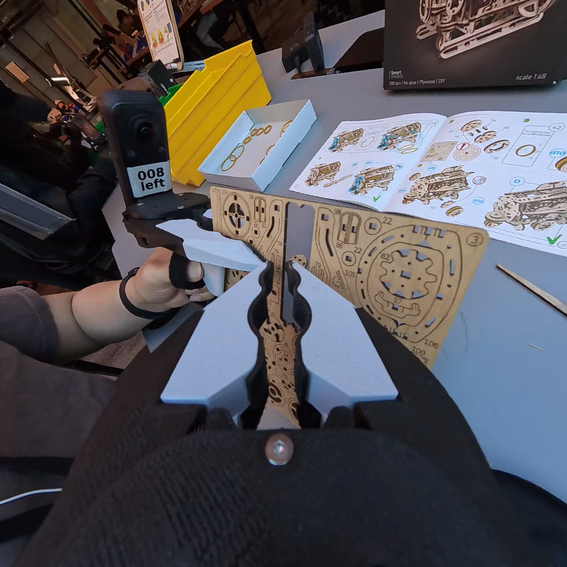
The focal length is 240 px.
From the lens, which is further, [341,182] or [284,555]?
[341,182]

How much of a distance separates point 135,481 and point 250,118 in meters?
0.617

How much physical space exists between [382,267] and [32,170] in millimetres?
1187

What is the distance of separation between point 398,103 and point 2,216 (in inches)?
35.02

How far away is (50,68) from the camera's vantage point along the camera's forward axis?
448.0 cm

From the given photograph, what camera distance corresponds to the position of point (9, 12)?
4097 millimetres

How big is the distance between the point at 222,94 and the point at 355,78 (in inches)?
9.89

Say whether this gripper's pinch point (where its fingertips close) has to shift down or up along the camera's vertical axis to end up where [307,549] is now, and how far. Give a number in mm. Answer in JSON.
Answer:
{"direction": "down", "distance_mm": 56}

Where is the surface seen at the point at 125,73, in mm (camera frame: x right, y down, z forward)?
(-2972, -3951, 4479)

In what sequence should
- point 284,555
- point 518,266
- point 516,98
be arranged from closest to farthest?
point 284,555 < point 518,266 < point 516,98

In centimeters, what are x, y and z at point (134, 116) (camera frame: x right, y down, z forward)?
(-11.5, -12.8, 18.3)

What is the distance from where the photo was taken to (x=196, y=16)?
10.061 feet

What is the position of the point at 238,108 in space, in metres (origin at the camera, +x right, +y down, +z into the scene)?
(-0.094, -0.367, 0.500)

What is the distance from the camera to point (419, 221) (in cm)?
9.4

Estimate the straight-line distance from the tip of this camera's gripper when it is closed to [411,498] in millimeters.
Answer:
124

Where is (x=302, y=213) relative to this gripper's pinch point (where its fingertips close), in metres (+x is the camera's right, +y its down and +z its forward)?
(0.028, -0.081, 0.166)

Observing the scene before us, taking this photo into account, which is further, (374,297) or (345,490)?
(374,297)

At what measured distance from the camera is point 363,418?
0.060 metres

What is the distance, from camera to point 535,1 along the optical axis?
7.98 inches

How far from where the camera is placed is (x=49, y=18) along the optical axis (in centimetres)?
430.7

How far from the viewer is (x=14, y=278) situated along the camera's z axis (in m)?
0.846

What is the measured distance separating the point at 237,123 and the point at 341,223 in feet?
1.668

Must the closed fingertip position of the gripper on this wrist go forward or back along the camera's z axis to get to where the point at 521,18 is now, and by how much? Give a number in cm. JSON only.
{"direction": "forward", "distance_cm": 6.0}

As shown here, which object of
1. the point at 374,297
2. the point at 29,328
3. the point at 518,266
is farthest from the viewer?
the point at 29,328

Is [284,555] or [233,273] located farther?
[233,273]

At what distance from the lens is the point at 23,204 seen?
547mm

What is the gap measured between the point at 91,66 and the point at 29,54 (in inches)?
36.16
